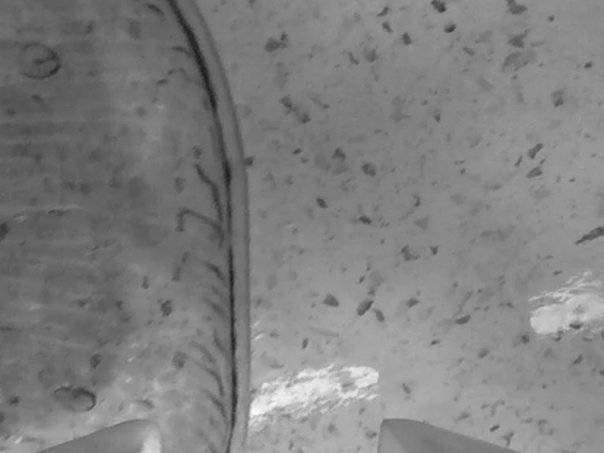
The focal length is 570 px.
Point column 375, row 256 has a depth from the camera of 3.8 in.
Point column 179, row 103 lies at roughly 3.7 in from the camera.
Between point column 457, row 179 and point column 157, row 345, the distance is 2.5 in.
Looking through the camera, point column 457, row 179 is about 3.6 in away.
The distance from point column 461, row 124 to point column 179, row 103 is 1.8 in.
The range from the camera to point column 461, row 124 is 3.5 in.
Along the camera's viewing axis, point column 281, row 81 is 3.6 in out.
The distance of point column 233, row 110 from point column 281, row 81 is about 0.4 in.
